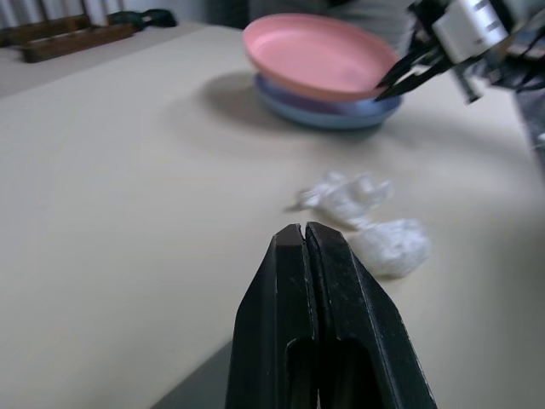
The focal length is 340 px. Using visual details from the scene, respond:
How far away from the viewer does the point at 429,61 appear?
33.4cm

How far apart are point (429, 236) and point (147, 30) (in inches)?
28.59

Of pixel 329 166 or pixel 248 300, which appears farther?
pixel 329 166

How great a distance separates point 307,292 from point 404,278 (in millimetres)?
187

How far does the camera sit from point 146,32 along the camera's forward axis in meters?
0.70

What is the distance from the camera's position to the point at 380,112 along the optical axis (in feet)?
1.28

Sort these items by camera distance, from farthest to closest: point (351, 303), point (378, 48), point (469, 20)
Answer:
point (378, 48) → point (469, 20) → point (351, 303)

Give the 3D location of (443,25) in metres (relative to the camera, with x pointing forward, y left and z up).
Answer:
(0.299, -0.152, 0.165)

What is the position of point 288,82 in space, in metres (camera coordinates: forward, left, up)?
(0.359, -0.015, 0.134)

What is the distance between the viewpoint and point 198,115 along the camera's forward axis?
39.8 centimetres

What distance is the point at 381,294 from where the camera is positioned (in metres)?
0.07

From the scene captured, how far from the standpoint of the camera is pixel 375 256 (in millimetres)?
230

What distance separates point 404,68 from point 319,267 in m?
0.35

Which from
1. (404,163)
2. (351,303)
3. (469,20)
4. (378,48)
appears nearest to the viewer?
(351,303)

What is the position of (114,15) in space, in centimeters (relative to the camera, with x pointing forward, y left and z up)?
(67.8, 33.0, 39.5)

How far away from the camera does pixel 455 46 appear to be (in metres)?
0.30

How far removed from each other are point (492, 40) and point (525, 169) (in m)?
0.15

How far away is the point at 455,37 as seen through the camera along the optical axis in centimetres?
29.8

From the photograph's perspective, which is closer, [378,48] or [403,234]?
[403,234]

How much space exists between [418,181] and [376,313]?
0.946 feet

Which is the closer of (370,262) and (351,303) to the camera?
(351,303)

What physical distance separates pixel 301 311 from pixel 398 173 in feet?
0.98

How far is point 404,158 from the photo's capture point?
354mm
